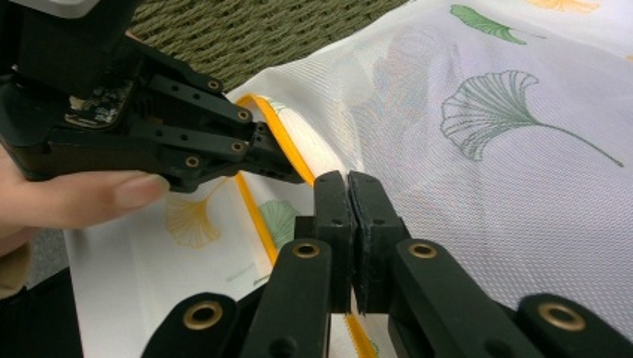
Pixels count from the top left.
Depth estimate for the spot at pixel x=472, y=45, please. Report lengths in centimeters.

25.9 cm.

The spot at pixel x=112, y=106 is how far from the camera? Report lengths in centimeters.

12.6 cm.

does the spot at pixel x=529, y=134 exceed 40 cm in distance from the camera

Nope.

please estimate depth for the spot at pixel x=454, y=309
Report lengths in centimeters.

5.3 cm.

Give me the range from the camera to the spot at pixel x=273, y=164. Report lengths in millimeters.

166 mm.

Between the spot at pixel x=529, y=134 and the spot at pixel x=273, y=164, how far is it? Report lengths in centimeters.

16.7 cm.

